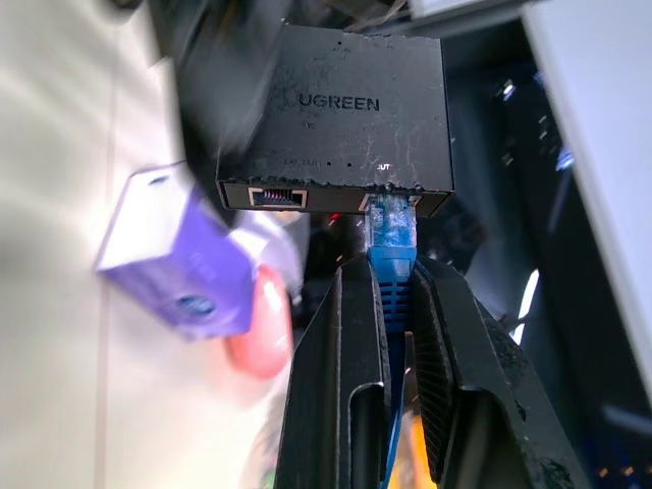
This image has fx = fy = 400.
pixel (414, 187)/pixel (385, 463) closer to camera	pixel (385, 463)
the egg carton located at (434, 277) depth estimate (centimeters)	no egg carton visible
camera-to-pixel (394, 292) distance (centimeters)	9
